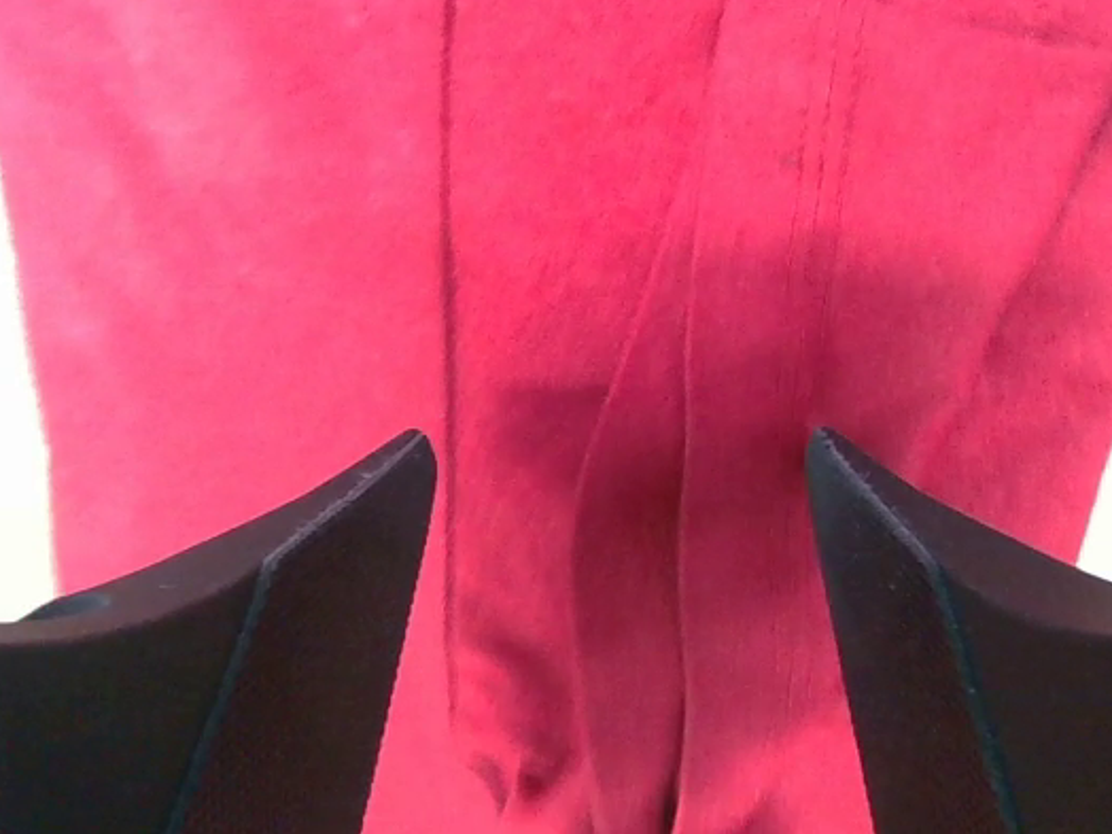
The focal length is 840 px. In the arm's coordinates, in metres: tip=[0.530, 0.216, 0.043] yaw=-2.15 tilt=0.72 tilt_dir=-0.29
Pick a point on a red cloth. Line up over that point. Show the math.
Red cloth: at (754, 132)
Where the gripper would land: (631, 429)
Error right in the picture ≈ 0.023 m
Error up in the picture ≈ 0.054 m
Picture right, in the arm's axes = (cos(yaw), sin(yaw)) = (cos(-2.15), sin(-2.15)) = (-0.547, -0.837)
Picture up, in the arm's axes = (-sin(yaw), cos(yaw)) = (0.837, -0.547)
Move = error right · picture right + error up · picture up = 0.023 · (-0.547, -0.837) + 0.054 · (0.837, -0.547) = (0.033, -0.049) m
Target = tip + move = (0.530, 0.216) + (0.033, -0.049) = (0.563, 0.167) m
Distance to move = √(0.033² + (-0.049)²) = 0.059 m
Lined up before the move (within 0.02 m)? 0.059 ≥ 0.02, so no
